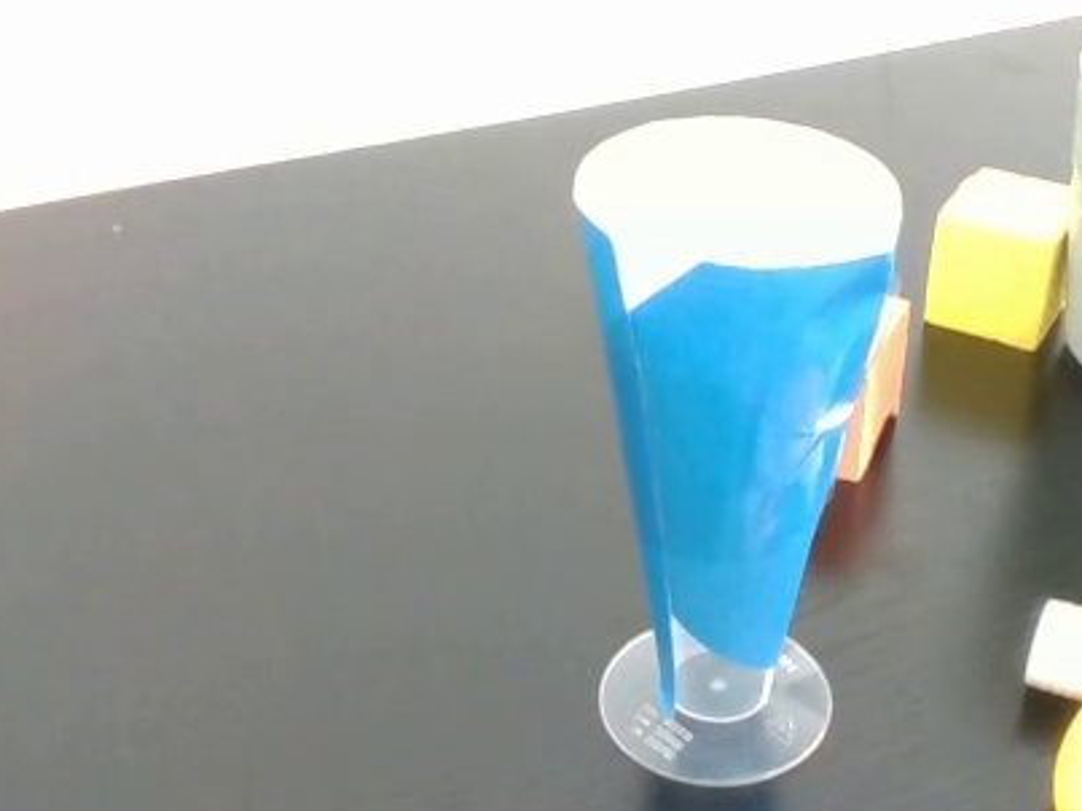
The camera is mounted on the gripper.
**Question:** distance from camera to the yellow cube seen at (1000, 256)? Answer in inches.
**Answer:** approx. 19.0 inches

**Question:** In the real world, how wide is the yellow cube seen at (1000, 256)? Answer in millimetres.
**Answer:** approx. 41 millimetres

